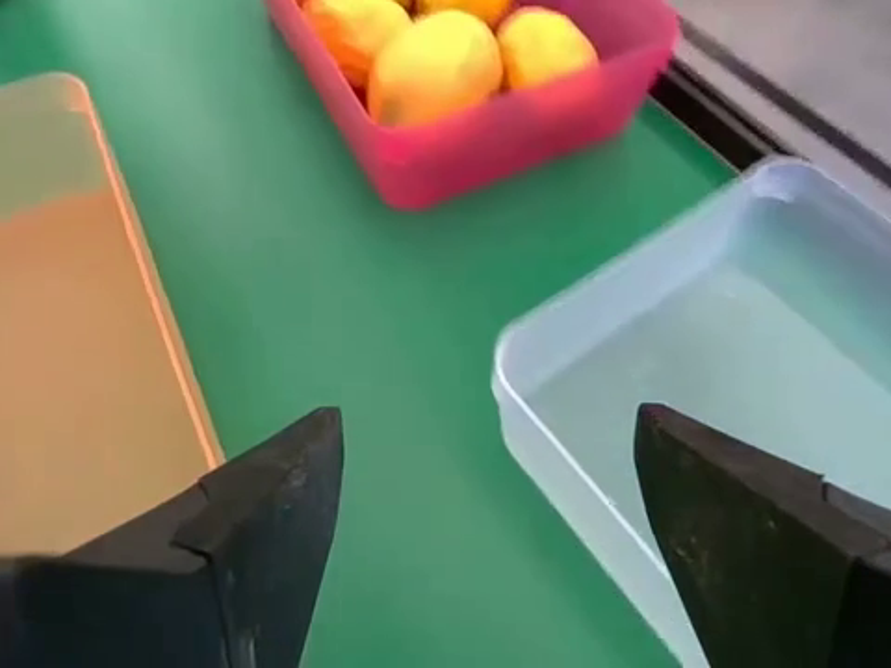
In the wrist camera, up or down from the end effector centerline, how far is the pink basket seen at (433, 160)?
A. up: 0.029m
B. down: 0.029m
A. up: 0.029m
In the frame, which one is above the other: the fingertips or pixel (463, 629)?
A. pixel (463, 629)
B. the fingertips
B. the fingertips
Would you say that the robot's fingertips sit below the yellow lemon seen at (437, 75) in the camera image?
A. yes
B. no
A. yes
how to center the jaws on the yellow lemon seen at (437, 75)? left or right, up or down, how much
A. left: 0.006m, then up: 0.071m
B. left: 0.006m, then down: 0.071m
A. left: 0.006m, then up: 0.071m
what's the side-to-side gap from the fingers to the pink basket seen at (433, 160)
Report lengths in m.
left: 0.008m
